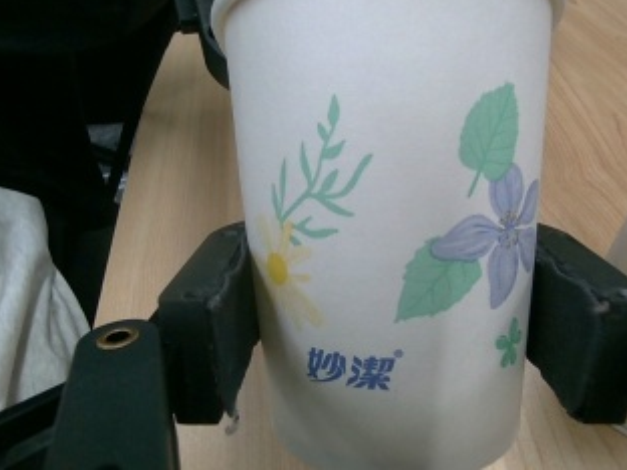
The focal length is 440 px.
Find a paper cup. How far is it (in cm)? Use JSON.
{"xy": [388, 79], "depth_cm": 6.2}
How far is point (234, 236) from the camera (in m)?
0.09
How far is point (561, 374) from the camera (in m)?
0.08
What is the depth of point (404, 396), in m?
0.07
